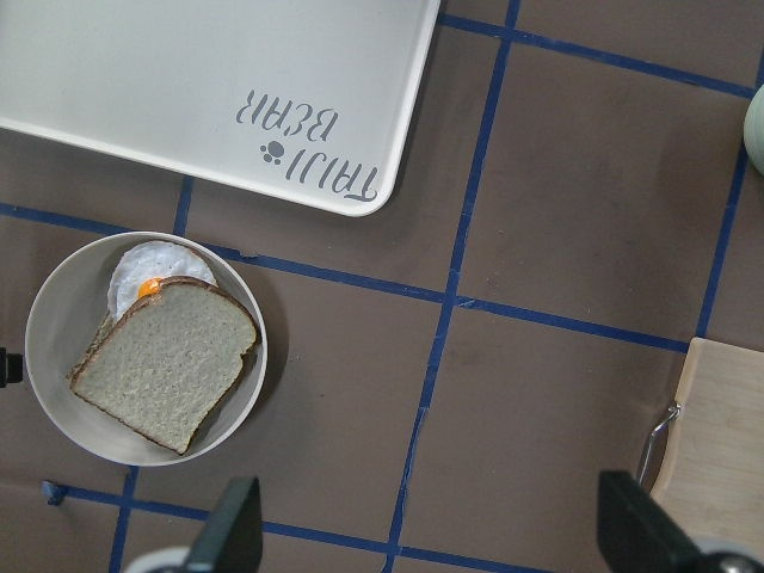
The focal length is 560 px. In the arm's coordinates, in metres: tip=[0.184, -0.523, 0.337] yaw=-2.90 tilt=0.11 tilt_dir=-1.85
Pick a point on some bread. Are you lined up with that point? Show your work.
Bread: at (168, 361)
Where the gripper would land: (378, 346)
Gap right in the picture ~ -0.175 m
Gap up in the picture ~ -0.004 m
Picture right, in the arm's axes = (cos(yaw), sin(yaw)) = (cos(-2.90), sin(-2.90)) = (-0.971, -0.239)
Picture up, in the arm's axes = (-sin(yaw), cos(yaw)) = (0.239, -0.971)
Move = gap right * picture right + gap up * picture up = -0.175 * (-0.971, -0.239) + (-0.004) * (0.239, -0.971) = (0.169, 0.046) m
New position = tip + move = (0.184, -0.523) + (0.169, 0.046) = (0.353, -0.477) m
Distance to move = sqrt(0.169**2 + 0.046**2) = 0.175 m
Lined up (within 0.02 m)? 0.175 >= 0.02, so no
